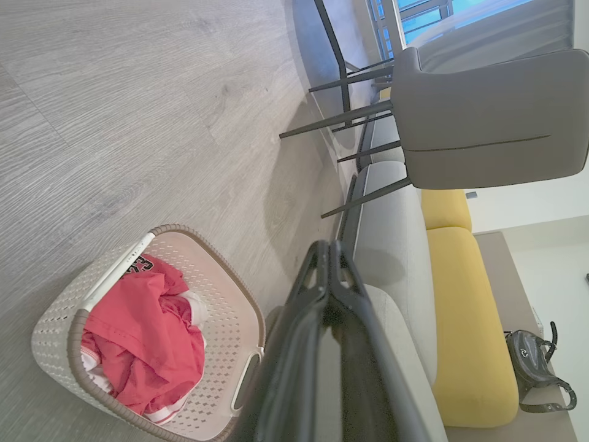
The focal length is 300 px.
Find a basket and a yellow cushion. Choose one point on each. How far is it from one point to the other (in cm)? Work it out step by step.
Basket: at (232, 329), depth ≈ 55.4 cm
Yellow cushion: at (475, 387), depth ≈ 131.4 cm
Offset across the image ≈ 100.9 cm
Depth offset = 131.4 − 55.4 = 76.0 cm
Total distance = √(offset across the image² + depth offset²) = √(100.9² + 76.0²) = 126.3 cm
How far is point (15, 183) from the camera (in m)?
0.37
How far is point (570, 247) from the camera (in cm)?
228.5
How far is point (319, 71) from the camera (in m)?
1.62
